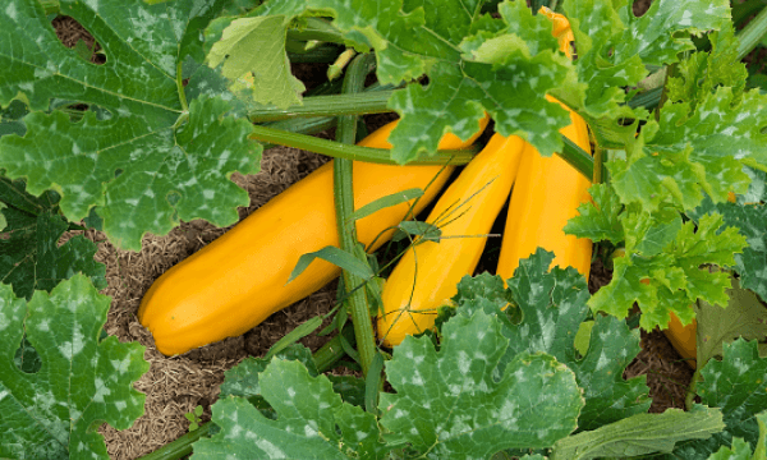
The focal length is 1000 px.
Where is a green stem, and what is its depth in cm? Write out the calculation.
Position in the image: (345, 214)
Endpoints: (353, 60), (363, 375)
Size in pixels = sqrt((363 - 353)^2 + (375 - 60)^2) = 315 px
Actual size ≈ 19.7 cm
Depth = focal length * actual size / size in pixels = 1000 * 19.7 / 315 = 62.5 cm
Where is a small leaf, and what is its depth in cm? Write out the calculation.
Position in the image: (334, 260)
Endpoints: (298, 261), (370, 267)
Size in pixels = sqrt((370 - 298)^2 + (267 - 261)^2) = 72 px
Actual size ≈ 4.4 cm
Depth = focal length * actual size / size in pixels = 1000 * 4.4 / 72 = 61.1 cm
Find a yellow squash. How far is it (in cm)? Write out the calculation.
Position in the image: (276, 251)
Endpoints: (151, 330), (486, 120)
Size in pixels = sqrt((486 - 151)^2 + (330 - 120)^2) = 395 px
Actual size ≈ 25.1 cm
Depth = focal length * actual size / size in pixels = 1000 * 25.1 / 395 = 63.5 cm
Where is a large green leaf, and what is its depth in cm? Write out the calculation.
Position in the image: (557, 336)
Endpoints: (514, 272), (642, 410)
Size in pixels = sqrt((642 - 514)^2 + (410 - 272)^2) = 188 px
Actual size ≈ 10.6 cm
Depth = focal length * actual size / size in pixels = 1000 * 10.6 / 188 = 56.4 cm
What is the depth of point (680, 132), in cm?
52.1
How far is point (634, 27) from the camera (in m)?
0.52
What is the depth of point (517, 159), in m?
0.64
